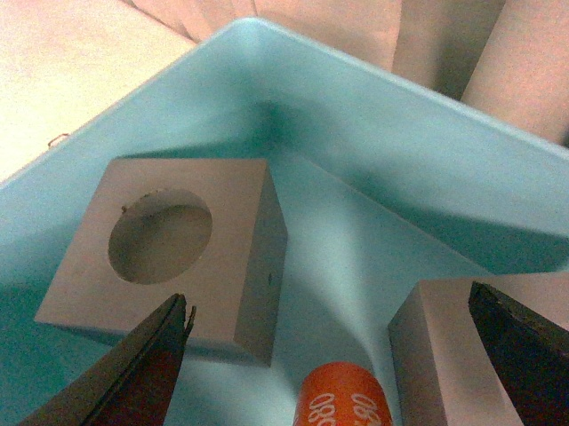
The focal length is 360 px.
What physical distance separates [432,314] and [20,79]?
18.01 inches

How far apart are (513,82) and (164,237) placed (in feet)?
0.617

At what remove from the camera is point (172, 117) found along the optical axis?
0.726 feet

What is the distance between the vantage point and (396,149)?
21.2 cm

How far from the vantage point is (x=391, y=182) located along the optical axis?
236 millimetres

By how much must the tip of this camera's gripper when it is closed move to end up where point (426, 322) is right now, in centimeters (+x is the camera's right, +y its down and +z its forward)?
(5.1, 2.1, 4.5)

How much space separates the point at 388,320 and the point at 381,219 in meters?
0.074

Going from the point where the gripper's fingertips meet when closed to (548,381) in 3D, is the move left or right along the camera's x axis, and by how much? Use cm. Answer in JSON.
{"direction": "right", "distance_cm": 4.8}

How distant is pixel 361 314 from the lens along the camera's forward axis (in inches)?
9.02

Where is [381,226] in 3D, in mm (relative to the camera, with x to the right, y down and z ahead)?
(71, 7, 258)

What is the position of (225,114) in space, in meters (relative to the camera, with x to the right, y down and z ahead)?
(-0.042, -0.073, 0.251)

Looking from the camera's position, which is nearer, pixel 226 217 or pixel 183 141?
pixel 226 217

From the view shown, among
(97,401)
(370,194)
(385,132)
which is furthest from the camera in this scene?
(370,194)

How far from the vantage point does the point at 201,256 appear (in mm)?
170

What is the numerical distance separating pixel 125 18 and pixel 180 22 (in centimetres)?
9.3

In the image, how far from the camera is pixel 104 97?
1.144ft

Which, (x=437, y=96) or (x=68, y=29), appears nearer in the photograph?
(x=437, y=96)

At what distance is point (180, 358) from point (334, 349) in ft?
0.472

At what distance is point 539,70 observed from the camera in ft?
0.504

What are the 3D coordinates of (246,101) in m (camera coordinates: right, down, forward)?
(-0.028, -0.085, 0.258)

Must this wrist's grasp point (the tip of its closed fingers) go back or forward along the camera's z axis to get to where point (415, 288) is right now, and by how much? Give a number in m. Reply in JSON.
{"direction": "forward", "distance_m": 0.059}

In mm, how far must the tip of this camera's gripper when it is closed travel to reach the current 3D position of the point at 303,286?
145

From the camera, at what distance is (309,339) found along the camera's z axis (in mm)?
223

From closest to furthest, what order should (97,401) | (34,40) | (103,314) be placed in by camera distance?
(97,401) → (103,314) → (34,40)

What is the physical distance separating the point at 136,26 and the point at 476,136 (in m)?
0.398

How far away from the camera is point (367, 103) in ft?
0.672

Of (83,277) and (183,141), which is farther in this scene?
(183,141)
